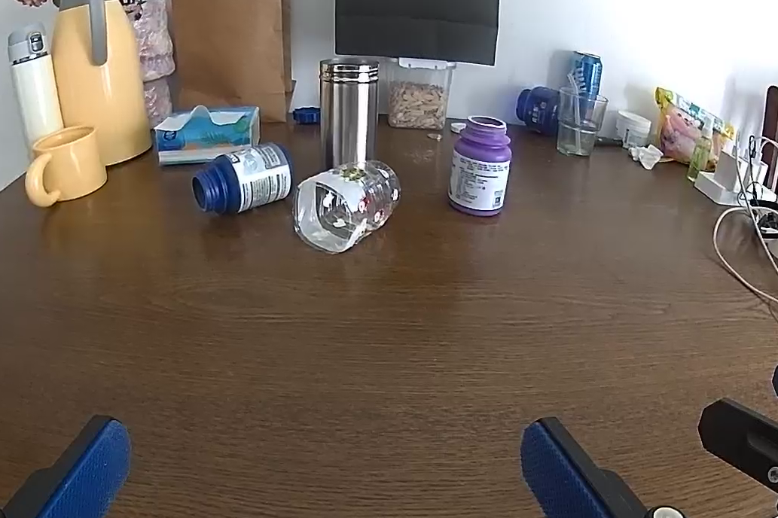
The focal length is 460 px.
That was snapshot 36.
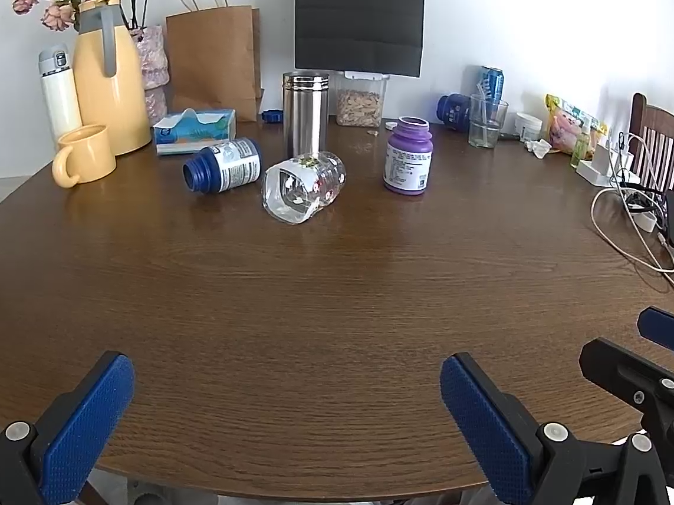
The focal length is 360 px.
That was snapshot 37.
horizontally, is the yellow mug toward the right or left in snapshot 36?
Left.
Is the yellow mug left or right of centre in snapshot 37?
Left.
